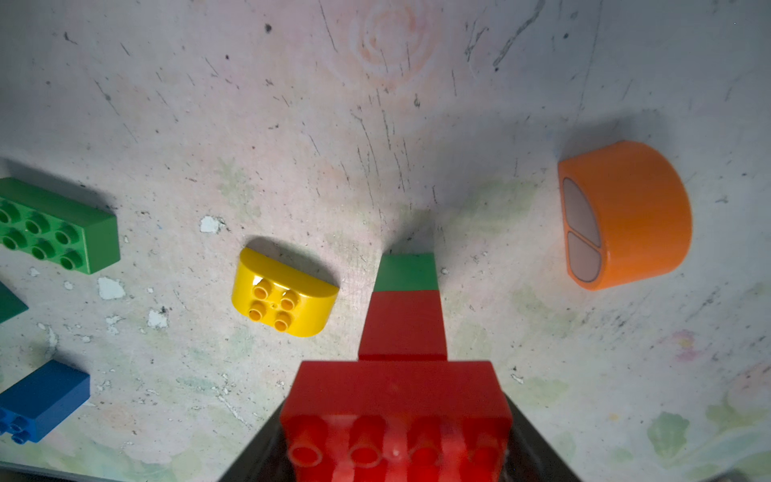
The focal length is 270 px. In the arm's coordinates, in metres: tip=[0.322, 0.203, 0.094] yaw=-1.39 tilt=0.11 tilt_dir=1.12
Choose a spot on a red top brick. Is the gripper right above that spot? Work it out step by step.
Red top brick: pixel (396, 396)
Where the gripper would land: (402, 279)
Error right in the image ≈ 0.003 m
Error up in the image ≈ 0.028 m (measured in the arm's xy plane; from this camera angle, the point appears below the landing spot)
Image right, in the arm's axes = (cos(yaw), sin(yaw)) = (cos(-1.39), sin(-1.39)) = (0.180, -0.984)
Image up, in the arm's axes = (-sin(yaw), cos(yaw)) = (0.984, 0.180)
Move = error right × image right + error up × image up = 0.003 × (0.180, -0.984) + 0.028 × (0.984, 0.180) = (0.028, 0.002) m
Goal = tip + move = (0.322, 0.203) + (0.028, 0.002) = (0.350, 0.205) m
Length of the move = √(0.028² + 0.002²) = 0.028 m
Lined up (within 0.02 m)? 0.028 ≥ 0.02, so no
